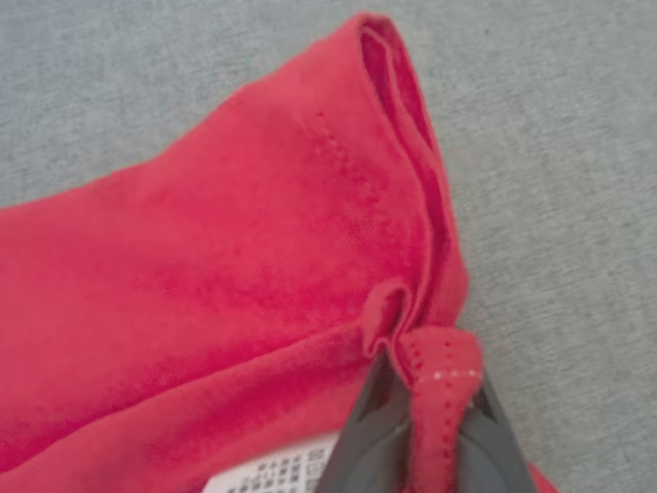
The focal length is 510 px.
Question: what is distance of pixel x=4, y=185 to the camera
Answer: 17.3 centimetres

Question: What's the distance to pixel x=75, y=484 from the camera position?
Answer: 12.7 centimetres

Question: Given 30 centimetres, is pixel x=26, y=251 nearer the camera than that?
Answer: yes

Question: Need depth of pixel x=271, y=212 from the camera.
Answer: 14.6 centimetres

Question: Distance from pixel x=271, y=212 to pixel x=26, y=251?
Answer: 6.9 centimetres

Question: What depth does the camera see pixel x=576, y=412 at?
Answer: 11.9 centimetres

